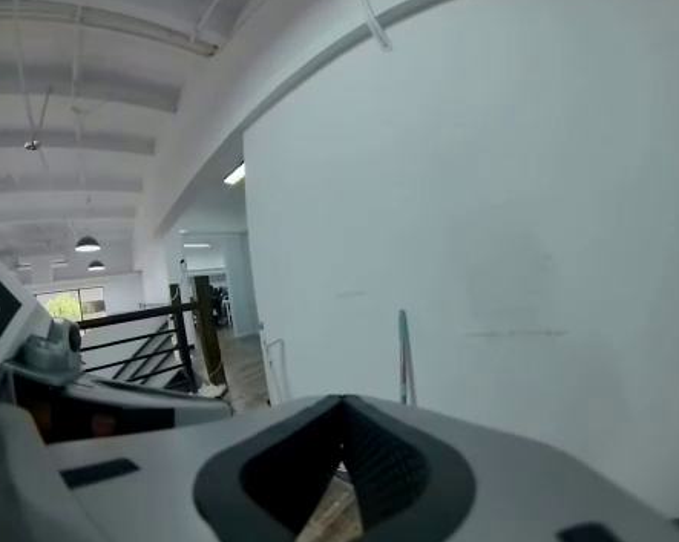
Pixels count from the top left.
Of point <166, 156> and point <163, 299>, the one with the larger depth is point <163, 299>.
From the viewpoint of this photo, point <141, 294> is 5.27 metres away.
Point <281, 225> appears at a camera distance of 1.10 metres.
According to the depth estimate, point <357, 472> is 0.08 metres from the camera.
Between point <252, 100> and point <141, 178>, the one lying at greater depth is point <141, 178>.
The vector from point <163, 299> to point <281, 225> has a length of 4.33 metres.
